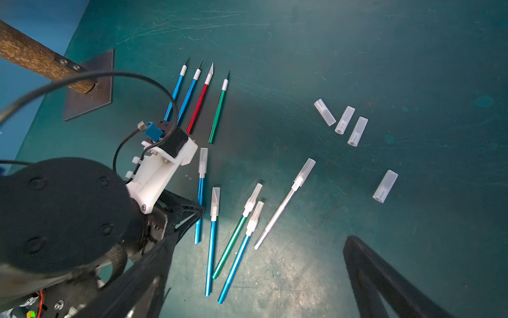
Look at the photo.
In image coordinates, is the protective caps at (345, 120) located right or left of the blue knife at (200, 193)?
Right
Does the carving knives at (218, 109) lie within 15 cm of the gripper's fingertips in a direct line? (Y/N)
N
